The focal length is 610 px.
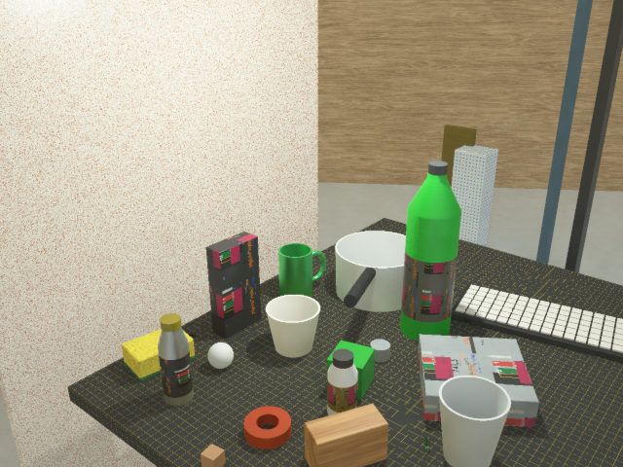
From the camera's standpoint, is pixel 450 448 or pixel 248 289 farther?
pixel 248 289

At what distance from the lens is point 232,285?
1.057 metres

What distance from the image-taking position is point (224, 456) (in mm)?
809

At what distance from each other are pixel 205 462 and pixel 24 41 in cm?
72.5

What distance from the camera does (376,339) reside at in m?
1.081

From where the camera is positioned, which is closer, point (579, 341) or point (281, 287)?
point (579, 341)

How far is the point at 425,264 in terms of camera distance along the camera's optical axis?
1013 millimetres

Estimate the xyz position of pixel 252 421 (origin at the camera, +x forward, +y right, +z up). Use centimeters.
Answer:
(86.0, -8.2, -26.4)

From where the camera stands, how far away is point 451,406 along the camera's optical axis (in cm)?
82.9

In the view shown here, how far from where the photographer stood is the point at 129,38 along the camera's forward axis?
3.776 feet

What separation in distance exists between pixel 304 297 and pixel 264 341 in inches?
4.17

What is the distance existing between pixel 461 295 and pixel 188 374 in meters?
0.559

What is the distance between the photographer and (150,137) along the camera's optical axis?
1244mm

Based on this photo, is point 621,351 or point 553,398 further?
point 621,351

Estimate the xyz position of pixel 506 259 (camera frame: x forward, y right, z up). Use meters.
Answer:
(1.369, 0.435, -0.057)

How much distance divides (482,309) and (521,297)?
0.322 ft

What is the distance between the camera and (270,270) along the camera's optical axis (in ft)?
5.436
